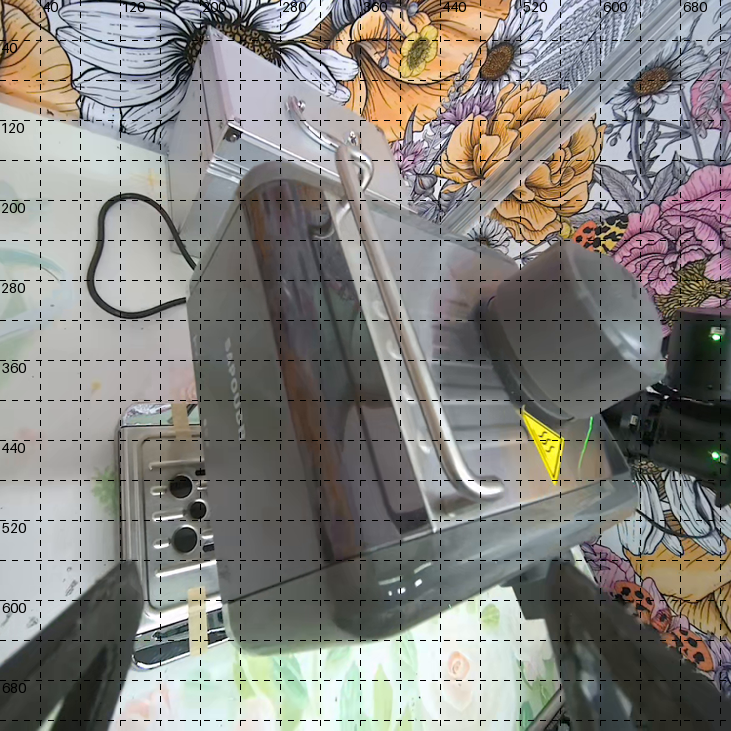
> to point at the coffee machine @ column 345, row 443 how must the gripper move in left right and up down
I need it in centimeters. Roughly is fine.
left: 0 centimeters, up: 1 centimeter
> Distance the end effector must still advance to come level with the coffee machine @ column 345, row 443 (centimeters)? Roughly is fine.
4 centimeters
